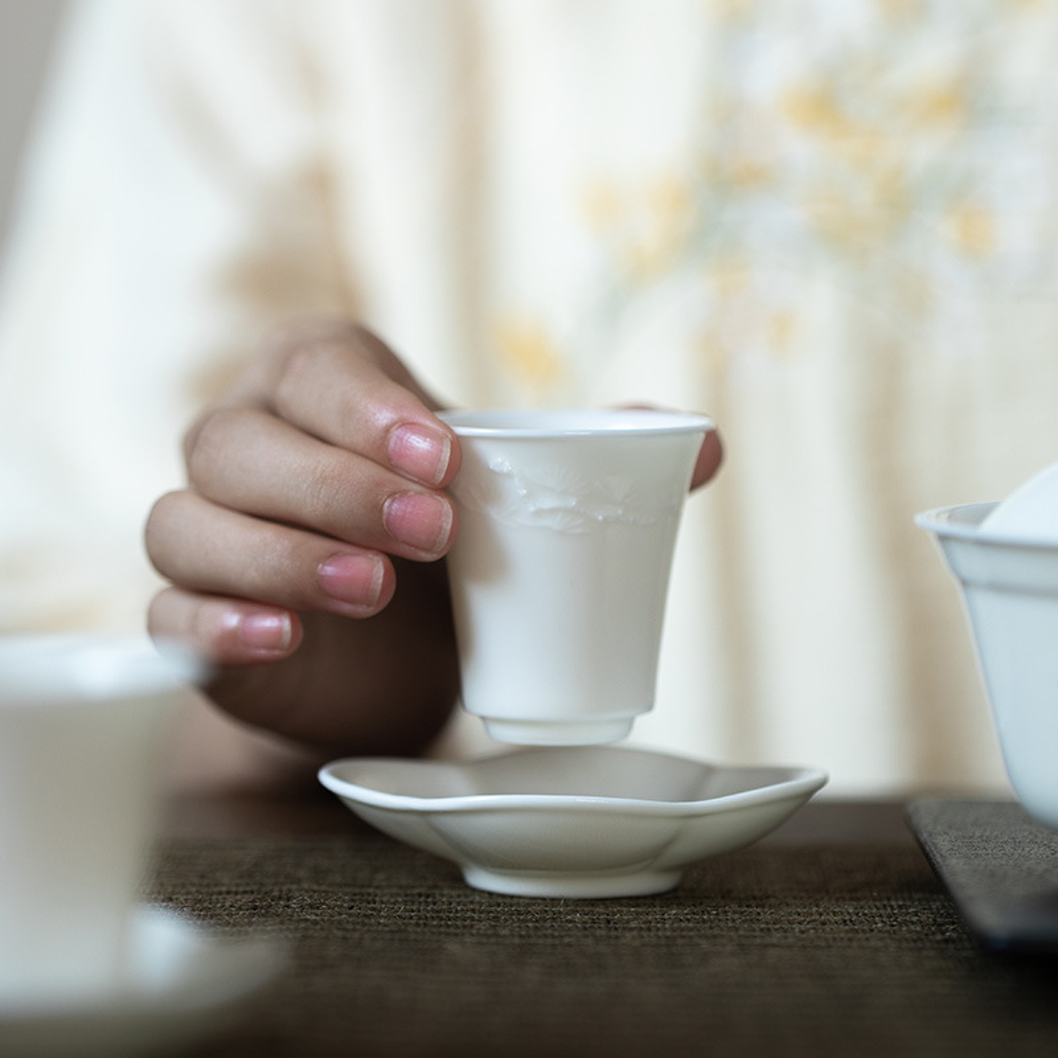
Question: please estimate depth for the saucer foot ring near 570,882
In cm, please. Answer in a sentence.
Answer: The saucer foot ring near 570,882 sits 37.7 cm from the camera.

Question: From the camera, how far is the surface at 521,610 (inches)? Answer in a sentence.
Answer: The camera sees the surface at 521,610 at a depth of 15.1 in.

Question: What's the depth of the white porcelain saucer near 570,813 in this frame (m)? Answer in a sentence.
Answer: The distance from the camera to the white porcelain saucer near 570,813 is 0.363 m.

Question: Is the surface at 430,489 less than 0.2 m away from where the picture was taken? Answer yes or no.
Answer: no

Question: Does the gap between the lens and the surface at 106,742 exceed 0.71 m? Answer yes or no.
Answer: no

